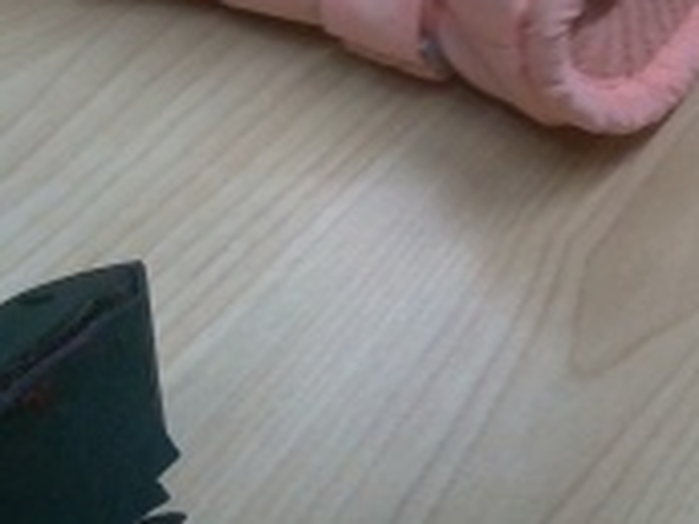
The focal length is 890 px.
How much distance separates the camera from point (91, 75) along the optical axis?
192 mm

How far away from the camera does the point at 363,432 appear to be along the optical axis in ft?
0.429

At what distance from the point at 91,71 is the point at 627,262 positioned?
0.116m

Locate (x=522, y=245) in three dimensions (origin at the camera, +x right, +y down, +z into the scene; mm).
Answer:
(30, -3, 151)

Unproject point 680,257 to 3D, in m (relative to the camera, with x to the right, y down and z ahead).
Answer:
(0.057, -0.001, 0.145)

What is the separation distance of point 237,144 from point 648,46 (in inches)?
3.16

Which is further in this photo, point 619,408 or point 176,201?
point 176,201

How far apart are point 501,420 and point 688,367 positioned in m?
0.031

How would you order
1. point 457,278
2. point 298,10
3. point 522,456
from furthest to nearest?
1. point 298,10
2. point 457,278
3. point 522,456

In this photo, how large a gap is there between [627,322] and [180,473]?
7.2cm

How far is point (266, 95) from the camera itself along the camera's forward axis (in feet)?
0.601

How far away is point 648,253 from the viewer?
14.7 cm

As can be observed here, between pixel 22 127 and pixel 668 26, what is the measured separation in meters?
0.127

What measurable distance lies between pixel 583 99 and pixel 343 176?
4.7 cm

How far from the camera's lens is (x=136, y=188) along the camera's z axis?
169 millimetres

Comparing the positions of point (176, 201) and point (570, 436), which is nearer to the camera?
point (570, 436)

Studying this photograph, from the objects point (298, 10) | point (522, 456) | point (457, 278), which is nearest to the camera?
point (522, 456)

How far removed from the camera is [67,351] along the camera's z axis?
0.081 meters

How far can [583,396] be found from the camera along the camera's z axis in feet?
0.428

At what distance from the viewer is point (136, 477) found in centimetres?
9.1

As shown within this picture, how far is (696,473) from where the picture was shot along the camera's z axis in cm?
12.0

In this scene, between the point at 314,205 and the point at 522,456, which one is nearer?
the point at 522,456

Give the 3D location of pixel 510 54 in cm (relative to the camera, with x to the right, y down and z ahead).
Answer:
(2.7, -3.4, 14.5)
